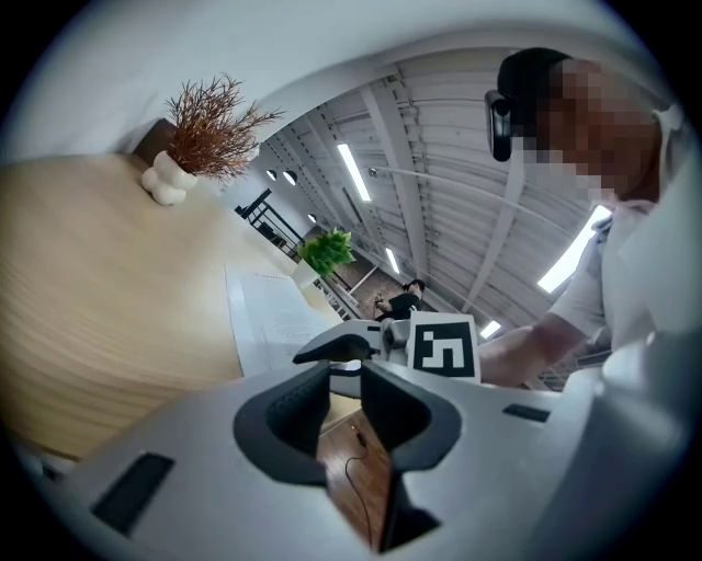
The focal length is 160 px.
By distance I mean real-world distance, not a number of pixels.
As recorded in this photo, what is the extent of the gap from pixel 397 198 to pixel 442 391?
370.7 cm

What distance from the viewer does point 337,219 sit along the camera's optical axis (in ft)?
17.128

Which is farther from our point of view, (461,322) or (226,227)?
(226,227)

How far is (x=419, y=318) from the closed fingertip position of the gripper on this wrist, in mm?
78

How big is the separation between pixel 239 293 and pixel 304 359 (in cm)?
17.8

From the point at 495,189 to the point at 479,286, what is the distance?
197.7cm

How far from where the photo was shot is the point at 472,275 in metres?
3.162

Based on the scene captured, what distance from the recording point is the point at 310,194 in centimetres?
516.2

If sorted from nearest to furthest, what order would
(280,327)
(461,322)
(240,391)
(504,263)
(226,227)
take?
(240,391) → (461,322) → (280,327) → (226,227) → (504,263)

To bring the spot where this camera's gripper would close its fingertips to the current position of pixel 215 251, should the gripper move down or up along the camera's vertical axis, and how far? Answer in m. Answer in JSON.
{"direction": "up", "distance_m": 0.115}

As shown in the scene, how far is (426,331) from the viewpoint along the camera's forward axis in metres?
0.144

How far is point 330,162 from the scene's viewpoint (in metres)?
3.711

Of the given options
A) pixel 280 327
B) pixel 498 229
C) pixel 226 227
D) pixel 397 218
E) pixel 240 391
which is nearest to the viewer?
pixel 240 391

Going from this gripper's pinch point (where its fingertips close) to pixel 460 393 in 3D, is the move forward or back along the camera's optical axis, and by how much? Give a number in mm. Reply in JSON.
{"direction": "back", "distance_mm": 57}

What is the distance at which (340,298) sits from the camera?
189.3cm

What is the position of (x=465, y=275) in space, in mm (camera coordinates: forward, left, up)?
(3352, -2633, 103)

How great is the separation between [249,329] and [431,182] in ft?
10.079

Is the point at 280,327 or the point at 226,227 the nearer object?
the point at 280,327

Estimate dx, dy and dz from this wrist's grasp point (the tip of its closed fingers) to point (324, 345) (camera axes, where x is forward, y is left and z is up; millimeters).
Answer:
(75, 39, -24)

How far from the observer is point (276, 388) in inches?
2.72

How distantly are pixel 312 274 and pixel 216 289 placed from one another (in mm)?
428

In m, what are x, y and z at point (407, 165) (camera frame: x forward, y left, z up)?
(2.215, -0.887, 1.792)

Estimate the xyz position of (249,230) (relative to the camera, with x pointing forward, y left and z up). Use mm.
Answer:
(729, 502, 246)

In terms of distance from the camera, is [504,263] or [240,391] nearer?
[240,391]

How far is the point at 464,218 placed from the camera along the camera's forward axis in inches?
92.40

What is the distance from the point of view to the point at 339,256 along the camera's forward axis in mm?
647

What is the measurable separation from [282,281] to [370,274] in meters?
4.592
